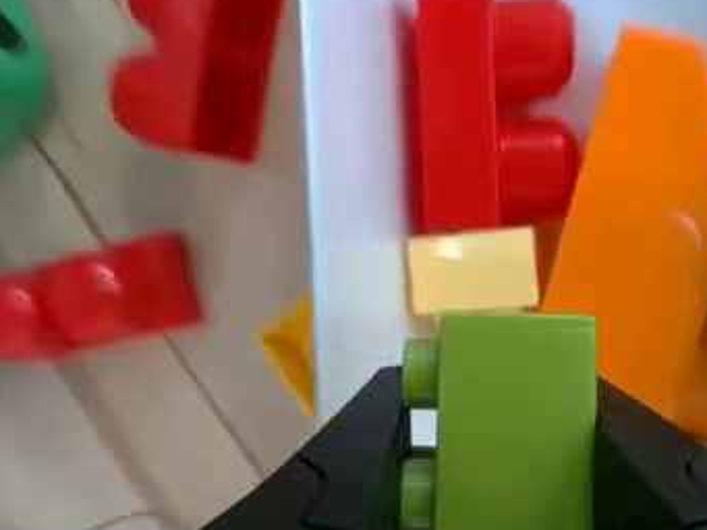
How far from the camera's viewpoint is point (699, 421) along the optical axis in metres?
0.155

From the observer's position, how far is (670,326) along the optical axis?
0.150 m

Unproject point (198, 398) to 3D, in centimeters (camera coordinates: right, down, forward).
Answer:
(-5.2, 4.6, 23.5)

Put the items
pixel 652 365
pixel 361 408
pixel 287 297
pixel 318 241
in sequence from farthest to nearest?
pixel 287 297
pixel 652 365
pixel 318 241
pixel 361 408

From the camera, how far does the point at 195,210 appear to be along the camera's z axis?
0.759 feet

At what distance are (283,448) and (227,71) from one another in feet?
0.393

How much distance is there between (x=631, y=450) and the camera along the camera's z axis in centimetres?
7.1

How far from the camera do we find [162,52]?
195 millimetres

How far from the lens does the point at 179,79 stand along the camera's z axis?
19.4 centimetres

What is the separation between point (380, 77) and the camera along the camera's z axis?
160 mm

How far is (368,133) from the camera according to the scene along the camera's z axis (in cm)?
15.2

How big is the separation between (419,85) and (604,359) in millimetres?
86

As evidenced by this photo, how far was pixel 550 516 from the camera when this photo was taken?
8.0 cm

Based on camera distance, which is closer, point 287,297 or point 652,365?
point 652,365

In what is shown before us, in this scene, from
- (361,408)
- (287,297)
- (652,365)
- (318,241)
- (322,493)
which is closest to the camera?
(322,493)

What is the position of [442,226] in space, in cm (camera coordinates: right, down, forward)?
(2.3, -1.0, 16.8)

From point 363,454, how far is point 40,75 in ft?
0.679

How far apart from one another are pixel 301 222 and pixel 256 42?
0.183 feet

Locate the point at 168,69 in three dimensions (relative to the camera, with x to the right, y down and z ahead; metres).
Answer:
(-0.050, -0.054, 0.195)

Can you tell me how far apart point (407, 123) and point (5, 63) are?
0.130 meters

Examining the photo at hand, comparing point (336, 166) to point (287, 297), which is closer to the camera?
point (336, 166)

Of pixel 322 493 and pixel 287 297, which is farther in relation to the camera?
pixel 287 297

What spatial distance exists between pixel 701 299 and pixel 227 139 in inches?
5.47
